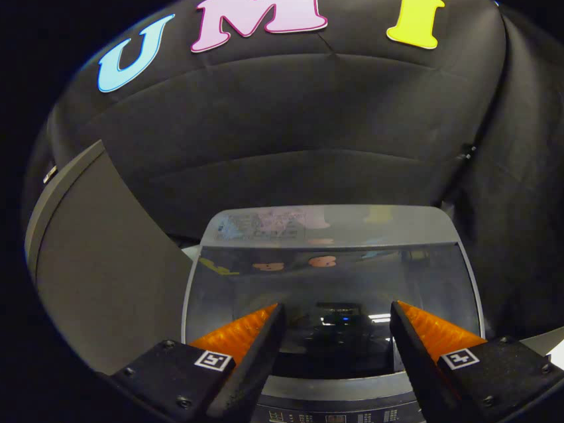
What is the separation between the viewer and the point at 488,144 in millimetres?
444

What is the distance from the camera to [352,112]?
1.720 ft

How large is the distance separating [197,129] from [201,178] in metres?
0.20

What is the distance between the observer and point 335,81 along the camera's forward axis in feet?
1.53

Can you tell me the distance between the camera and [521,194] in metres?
0.35

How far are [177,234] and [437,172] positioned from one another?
114.5 centimetres

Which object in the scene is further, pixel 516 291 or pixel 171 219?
pixel 171 219

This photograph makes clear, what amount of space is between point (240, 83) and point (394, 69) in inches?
16.13

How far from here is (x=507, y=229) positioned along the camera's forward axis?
1.364 ft

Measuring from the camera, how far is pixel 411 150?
584 millimetres

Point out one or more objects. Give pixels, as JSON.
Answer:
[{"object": "top-loading washing machine", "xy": [335, 400]}, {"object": "grey panel", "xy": [103, 267]}]

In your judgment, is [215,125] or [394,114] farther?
[215,125]

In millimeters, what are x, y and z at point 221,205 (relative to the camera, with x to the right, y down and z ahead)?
(-232, -26, 810)

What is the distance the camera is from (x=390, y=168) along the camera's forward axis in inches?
25.27

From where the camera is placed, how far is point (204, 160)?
0.67 m

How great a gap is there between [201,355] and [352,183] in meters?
0.71

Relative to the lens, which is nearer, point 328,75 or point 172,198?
point 328,75

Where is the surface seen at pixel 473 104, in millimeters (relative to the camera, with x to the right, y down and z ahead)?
(563, -421, 402)
